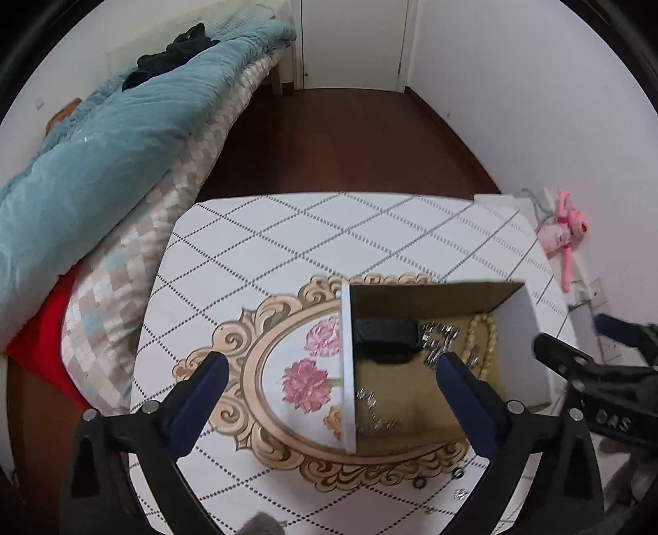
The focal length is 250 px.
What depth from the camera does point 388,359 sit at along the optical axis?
0.712 ft

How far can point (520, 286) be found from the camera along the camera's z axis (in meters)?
0.192

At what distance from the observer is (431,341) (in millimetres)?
230

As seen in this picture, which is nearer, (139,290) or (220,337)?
(220,337)

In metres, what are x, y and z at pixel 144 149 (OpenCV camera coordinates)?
(-0.273, -0.191, 0.258)

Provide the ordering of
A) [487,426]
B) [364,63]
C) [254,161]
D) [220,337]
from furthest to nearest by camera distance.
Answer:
[364,63], [254,161], [220,337], [487,426]

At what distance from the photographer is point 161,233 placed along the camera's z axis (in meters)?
0.312

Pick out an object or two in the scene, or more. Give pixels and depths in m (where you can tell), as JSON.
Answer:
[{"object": "silver link bracelet", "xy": [442, 340]}, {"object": "table", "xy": [329, 239], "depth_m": 0.291}, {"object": "thin silver chain", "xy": [371, 403]}, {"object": "beige bead bracelet", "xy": [483, 342]}, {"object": "teal duvet", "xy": [103, 136]}, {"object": "open cardboard box", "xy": [531, 329], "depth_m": 0.174}]

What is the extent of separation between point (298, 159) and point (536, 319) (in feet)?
3.754

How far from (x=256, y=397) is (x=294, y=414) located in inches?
1.45

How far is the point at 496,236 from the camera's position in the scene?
0.306 m

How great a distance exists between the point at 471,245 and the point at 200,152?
50.9cm

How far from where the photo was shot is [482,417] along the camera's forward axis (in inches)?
2.52

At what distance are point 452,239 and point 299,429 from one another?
0.918ft

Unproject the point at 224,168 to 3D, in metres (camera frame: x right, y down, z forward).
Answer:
(-0.511, -0.533, 1.054)

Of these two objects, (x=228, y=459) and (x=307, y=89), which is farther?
(x=307, y=89)

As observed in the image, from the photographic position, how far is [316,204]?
1.045 ft

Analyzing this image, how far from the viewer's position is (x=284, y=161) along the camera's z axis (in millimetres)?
1078
